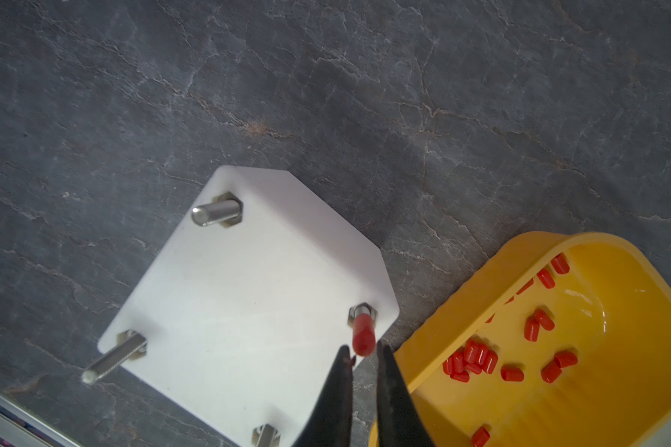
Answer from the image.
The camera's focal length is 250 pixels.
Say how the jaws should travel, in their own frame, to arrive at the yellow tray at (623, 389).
22.8 centimetres right, 13.7 centimetres down, 7.5 centimetres forward.
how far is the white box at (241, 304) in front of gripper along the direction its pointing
2.7 centimetres.
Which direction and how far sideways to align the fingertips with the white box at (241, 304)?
5.8 centimetres left.
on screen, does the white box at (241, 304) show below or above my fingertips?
Above.
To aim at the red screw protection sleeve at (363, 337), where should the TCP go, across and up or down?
0.0 centimetres left, 0.7 centimetres up.
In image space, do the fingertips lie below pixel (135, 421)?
No.
